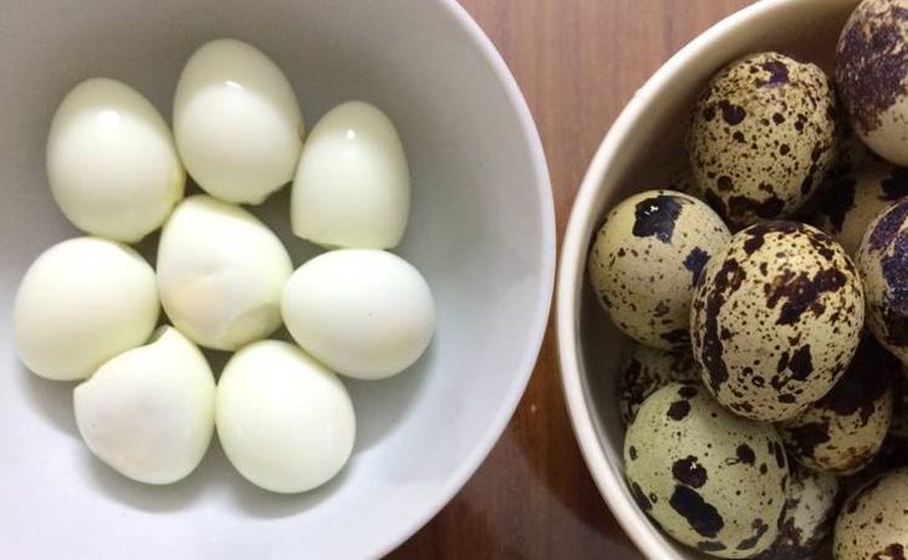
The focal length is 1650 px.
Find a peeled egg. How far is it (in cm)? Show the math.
Location: (236, 122)
Edges: (218, 40), (255, 203)
Size in the image = √((255 - 218)² + (203 - 40)²) = 167 px
True size ≈ 3.0 cm
Depth = focal length · true size / size in the image = 1650 · 3.0 / 167 = 29.6 cm
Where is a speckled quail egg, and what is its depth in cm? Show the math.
Location: (775, 319)
Edges: (748, 416), (802, 224)
Size in the image = √((802 - 748)² + (416 - 224)²) = 199 px
True size ≈ 3.3 cm
Depth = focal length · true size / size in the image = 1650 · 3.3 / 199 = 27.4 cm
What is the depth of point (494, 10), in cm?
32.1
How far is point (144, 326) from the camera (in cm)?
30.3
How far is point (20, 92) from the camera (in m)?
0.304
